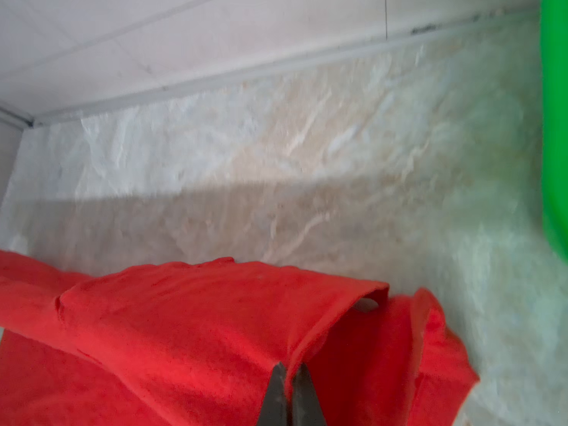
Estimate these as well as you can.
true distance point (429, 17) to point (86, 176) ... 50.9 cm
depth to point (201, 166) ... 33.5 cm
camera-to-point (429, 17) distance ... 25.0 cm
